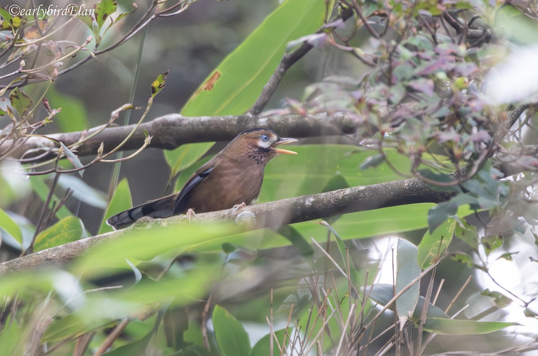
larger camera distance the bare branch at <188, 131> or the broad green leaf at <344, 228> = bare branch
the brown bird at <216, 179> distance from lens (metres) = 0.881
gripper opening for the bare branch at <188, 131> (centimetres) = 2.9
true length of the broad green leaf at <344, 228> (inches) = 11.4
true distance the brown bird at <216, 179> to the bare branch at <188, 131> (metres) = 0.067
